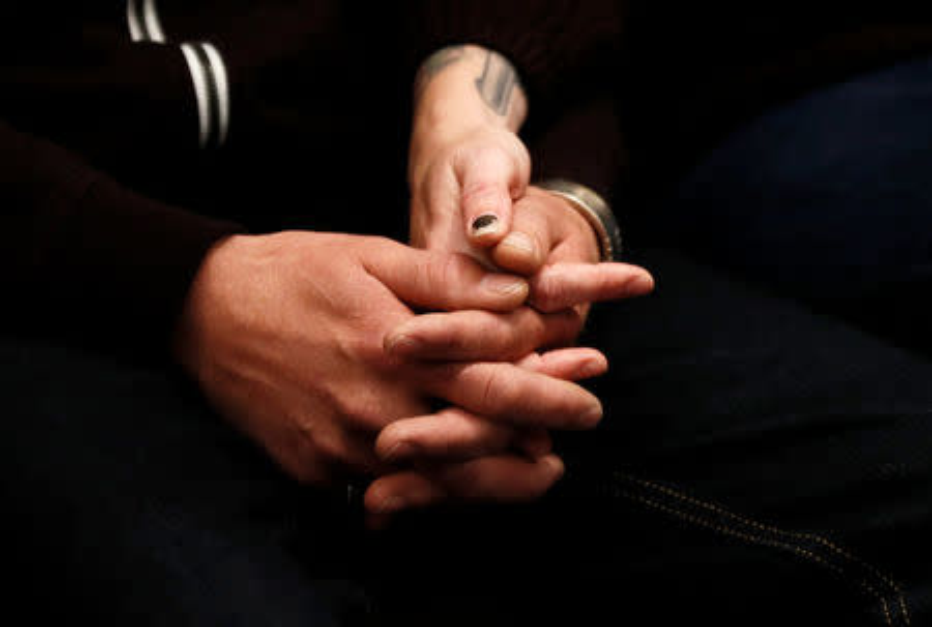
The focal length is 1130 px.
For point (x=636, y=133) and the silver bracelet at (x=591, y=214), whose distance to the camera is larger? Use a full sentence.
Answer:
Looking at point (x=636, y=133) and the silver bracelet at (x=591, y=214), the one further back is point (x=636, y=133).
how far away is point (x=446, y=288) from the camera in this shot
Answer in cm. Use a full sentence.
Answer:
Looking through the camera, point (x=446, y=288) is about 40.5 centimeters away.
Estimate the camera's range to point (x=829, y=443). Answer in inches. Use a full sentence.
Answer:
From the viewpoint of this photo, point (x=829, y=443) is 15.6 inches away.
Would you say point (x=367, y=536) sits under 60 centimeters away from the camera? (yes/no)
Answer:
Yes
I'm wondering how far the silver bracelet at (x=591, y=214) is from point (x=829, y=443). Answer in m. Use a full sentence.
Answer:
Point (x=829, y=443) and the silver bracelet at (x=591, y=214) sit about 0.141 meters from each other.
